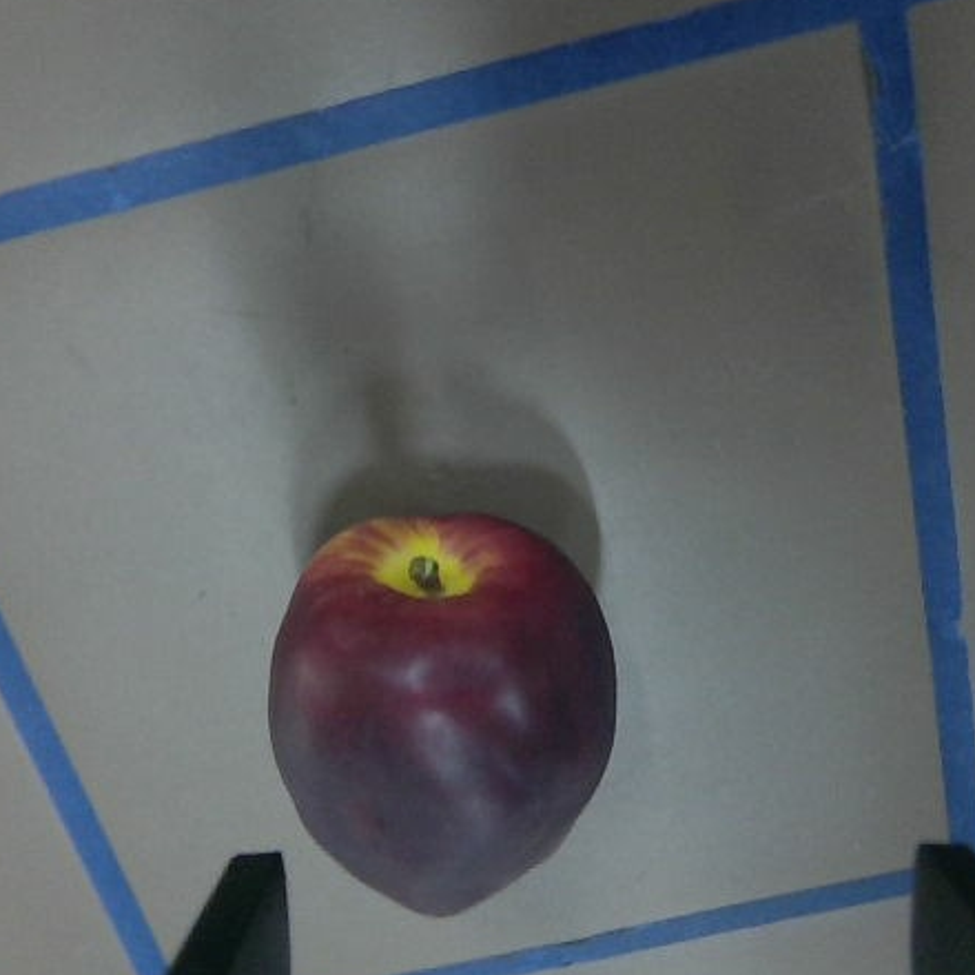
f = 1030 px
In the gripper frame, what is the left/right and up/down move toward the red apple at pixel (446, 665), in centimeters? It's 2.6 centimeters left and 2.2 centimeters up.
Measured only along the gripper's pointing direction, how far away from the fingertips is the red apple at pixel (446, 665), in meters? 0.039 meters ahead.
